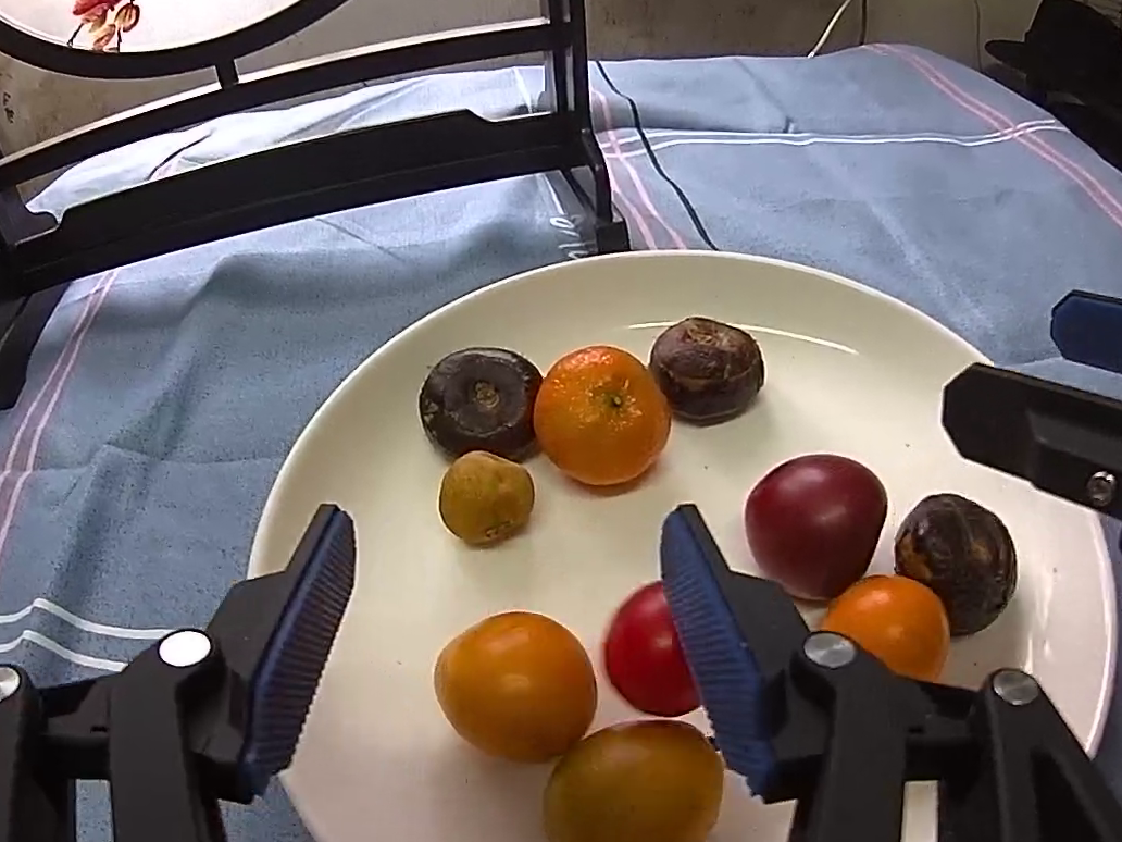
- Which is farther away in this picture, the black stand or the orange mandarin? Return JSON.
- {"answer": "black stand"}
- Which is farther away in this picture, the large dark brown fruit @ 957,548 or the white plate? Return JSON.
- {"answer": "white plate"}
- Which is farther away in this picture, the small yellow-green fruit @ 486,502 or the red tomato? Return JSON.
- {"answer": "small yellow-green fruit"}
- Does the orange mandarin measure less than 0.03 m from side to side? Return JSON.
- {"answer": false}
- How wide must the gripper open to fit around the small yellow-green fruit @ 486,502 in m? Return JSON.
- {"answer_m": 0.028}
